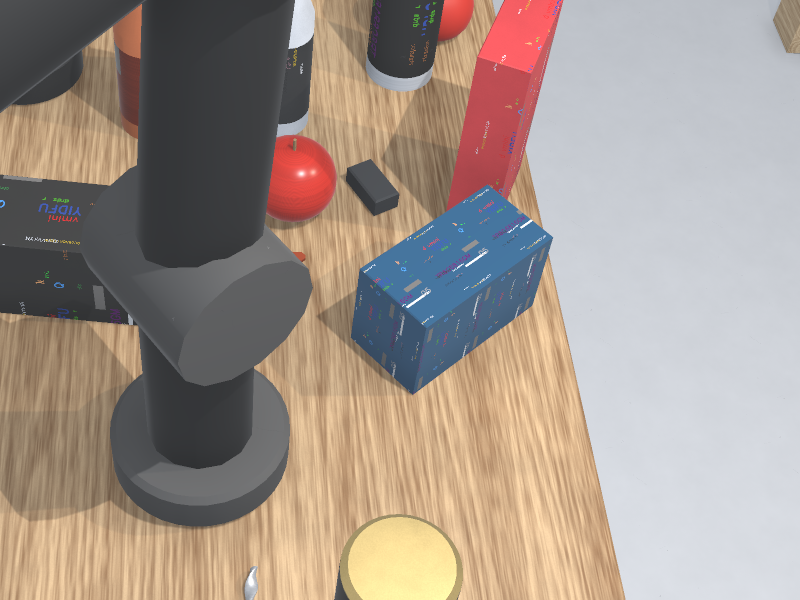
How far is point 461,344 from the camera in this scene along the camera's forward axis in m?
0.90

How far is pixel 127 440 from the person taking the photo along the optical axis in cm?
80.3

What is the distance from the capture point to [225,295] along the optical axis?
641 mm

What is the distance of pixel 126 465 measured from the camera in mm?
793

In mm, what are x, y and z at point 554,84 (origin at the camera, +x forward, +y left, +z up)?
(2493, -302, 422)

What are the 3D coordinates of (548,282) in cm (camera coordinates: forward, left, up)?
(96.7, -11.3, 1.3)

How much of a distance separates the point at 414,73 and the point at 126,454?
1.428 feet

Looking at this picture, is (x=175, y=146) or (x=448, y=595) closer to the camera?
(x=175, y=146)

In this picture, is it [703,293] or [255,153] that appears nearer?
[255,153]

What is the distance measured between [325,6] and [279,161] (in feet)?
0.86

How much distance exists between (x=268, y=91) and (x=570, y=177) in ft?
5.92

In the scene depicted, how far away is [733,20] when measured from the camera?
8.788ft

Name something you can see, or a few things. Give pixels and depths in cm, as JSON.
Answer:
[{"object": "box", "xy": [448, 287], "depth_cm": 85.1}]

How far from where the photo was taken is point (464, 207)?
89.7cm

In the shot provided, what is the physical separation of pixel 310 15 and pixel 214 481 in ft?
1.21

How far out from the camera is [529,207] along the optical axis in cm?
101.4

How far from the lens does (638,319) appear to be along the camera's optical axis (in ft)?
7.04

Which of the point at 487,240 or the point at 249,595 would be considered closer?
the point at 249,595
